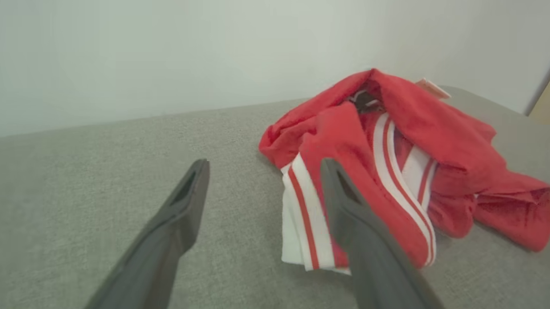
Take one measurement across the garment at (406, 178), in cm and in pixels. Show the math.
Actual span ≈ 13.2 cm
Edge pixels: (393, 76), (419, 267)
Span in the image = √((419 - 393)² + (267 - 76)²) = 193 px
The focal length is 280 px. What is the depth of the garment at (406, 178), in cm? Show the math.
Depth = focal length × actual span / span in the image = 280 × 13.2 / 193 = 19.2 cm
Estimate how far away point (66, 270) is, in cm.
16.5
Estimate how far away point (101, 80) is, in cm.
44.9
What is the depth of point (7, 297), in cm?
14.8
